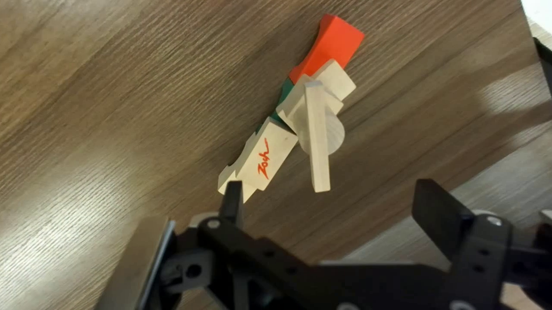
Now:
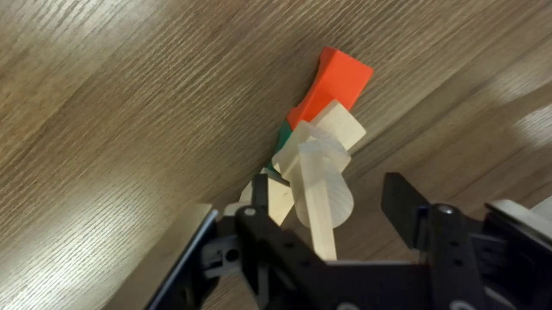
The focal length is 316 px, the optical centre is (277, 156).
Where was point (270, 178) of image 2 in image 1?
[274, 125]
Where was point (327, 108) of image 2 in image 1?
[325, 65]
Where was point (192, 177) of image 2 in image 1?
[203, 126]
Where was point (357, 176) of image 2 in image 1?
[346, 131]
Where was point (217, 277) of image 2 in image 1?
on the gripper
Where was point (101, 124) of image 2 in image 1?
[126, 74]
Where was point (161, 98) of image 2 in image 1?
[181, 53]
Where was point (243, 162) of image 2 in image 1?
[249, 114]
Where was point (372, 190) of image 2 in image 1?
[358, 145]
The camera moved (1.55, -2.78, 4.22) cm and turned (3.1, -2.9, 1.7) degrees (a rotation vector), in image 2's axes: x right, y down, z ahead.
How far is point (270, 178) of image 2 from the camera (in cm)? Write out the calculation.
Match in image 1: (274, 125)
Lens distortion: small
With the camera's turn undone = (274, 125) rotated by (-3.1, 2.9, -1.7) degrees = (289, 142)
Disparity in y = 142 - 178 = -36 px
Pixels from centre = 142 - 156 = -14 px
Depth = (focal length * move down - pixels from centre * move ahead) / disparity = (316 * (-2.78) - (-14) * 4.22) / (-36) = (-878.48 - (-59.08)) / (-36) = -819.4 / (-36) = 22.8 cm
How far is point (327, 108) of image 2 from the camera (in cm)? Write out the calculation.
Match in image 1: (325, 65)
Lens distortion: small
With the camera's turn undone = (325, 65) rotated by (-3.1, 2.9, -1.7) degrees = (338, 81)
Disparity in y = 81 - 108 = -27 px
Pixels from centre = 81 - 156 = -75 px
Depth = (focal length * move down - pixels from centre * move ahead) / disparity = (316 * (-2.78) - (-75) * 4.22) / (-27) = (-878.48 - (-316.5)) / (-27) = -561.98 / (-27) = 20.8 cm
